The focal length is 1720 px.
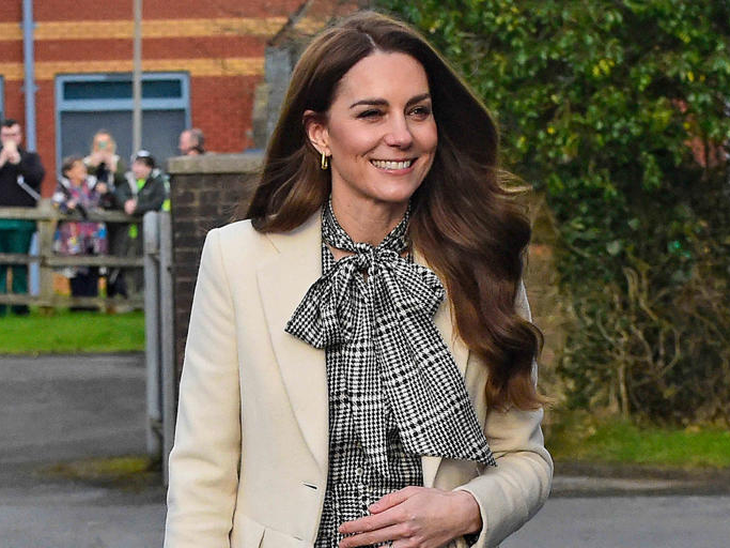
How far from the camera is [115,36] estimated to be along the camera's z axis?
1094 inches

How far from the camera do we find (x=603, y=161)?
9.86 m

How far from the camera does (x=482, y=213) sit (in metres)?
3.68

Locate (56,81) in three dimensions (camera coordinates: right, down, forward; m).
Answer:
(-5.00, -3.11, 27.75)

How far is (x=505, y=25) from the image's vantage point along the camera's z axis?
364 inches

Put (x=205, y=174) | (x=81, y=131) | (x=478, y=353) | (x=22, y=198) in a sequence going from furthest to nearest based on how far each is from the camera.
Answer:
(x=81, y=131)
(x=22, y=198)
(x=205, y=174)
(x=478, y=353)

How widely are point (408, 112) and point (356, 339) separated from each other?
48cm

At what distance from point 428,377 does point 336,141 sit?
0.53 metres

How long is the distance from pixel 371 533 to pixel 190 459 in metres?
0.45

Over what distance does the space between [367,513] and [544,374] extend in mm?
6221

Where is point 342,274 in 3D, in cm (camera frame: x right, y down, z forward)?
(-5, 0, 358)

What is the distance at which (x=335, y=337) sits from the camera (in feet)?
11.4

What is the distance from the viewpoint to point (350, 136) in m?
3.53

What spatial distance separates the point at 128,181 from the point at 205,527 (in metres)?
15.0

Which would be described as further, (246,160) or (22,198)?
(22,198)

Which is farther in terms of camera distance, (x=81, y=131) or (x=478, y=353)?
(x=81, y=131)

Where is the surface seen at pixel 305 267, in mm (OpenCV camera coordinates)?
(-125, -15, 3589)

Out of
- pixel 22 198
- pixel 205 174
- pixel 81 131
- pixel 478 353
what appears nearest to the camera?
pixel 478 353

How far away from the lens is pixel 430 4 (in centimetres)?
945

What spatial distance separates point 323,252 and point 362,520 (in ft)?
2.04

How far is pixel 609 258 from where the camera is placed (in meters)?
10.2

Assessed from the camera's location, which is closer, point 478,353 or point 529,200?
point 478,353

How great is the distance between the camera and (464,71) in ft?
30.7
